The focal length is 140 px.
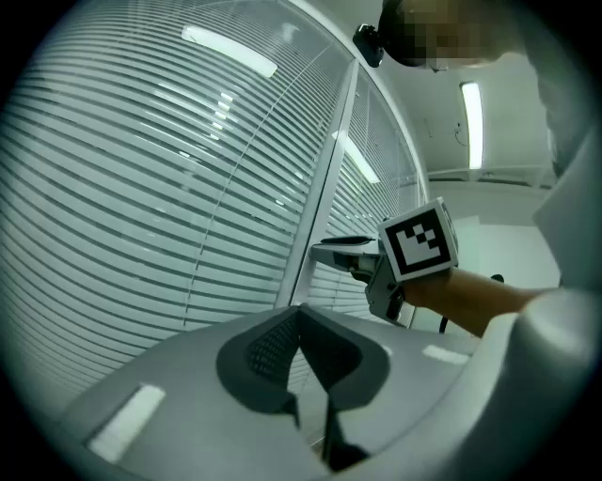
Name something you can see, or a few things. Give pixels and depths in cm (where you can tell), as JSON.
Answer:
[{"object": "blinds", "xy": [142, 189]}, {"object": "bar", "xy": [320, 189], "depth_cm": 28.4}]

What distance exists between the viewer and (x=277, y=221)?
251 mm

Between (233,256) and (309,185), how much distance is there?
20.6 cm

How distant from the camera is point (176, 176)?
145 mm

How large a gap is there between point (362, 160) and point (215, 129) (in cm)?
46.2

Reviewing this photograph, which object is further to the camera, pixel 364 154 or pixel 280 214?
pixel 364 154

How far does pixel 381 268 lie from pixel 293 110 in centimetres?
35.6

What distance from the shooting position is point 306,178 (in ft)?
0.941

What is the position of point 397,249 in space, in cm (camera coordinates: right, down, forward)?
(9.3, 1.0, 12.2)

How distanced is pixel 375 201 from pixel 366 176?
106mm

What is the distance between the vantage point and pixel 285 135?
0.248m

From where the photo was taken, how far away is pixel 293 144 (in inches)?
10.30

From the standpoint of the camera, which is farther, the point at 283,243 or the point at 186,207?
the point at 283,243

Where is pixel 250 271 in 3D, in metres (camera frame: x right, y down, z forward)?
(-0.083, 0.054, 0.222)

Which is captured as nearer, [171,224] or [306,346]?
[306,346]

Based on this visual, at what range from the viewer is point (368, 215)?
1.495 ft

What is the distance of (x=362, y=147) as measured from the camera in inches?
17.81

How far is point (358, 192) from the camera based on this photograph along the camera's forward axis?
1.366ft
